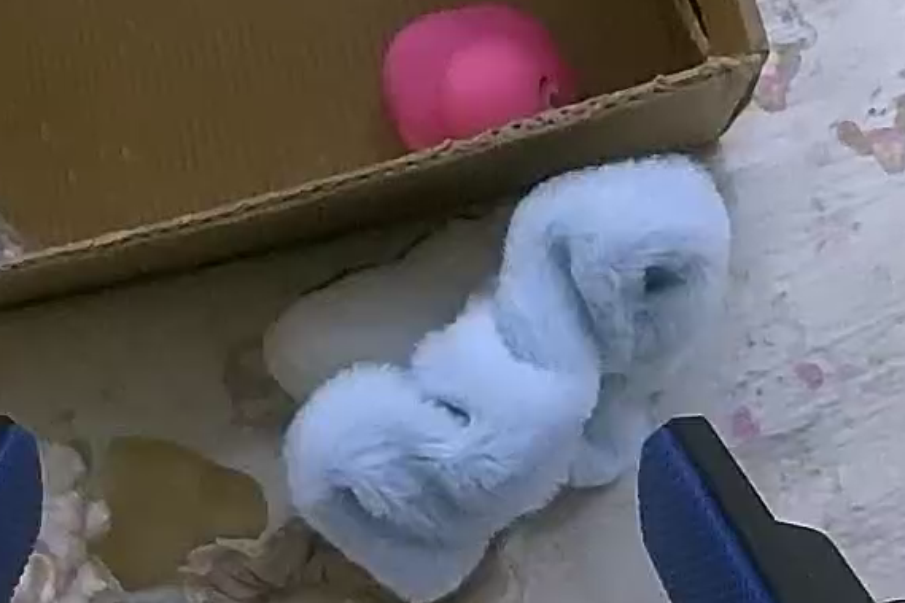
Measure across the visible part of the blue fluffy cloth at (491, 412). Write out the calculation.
Actual size ≈ 8.1 cm
Opposite edges: (342, 550), (723, 200)
Size in pixels = sqrt((723 - 342)^2 + (550 - 200)^2) = 517 px
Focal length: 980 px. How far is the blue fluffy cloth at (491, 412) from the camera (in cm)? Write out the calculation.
Distance = focal length * actual size / size in pixels = 980 * 8.1 / 517 = 15.4 cm
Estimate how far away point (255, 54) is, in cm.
27.4
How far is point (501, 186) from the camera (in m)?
0.192
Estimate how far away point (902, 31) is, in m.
0.215
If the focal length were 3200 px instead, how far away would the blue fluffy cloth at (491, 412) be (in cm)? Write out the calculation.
Distance = focal length * actual size / size in pixels = 3200 * 8.1 / 517 = 50.1 cm
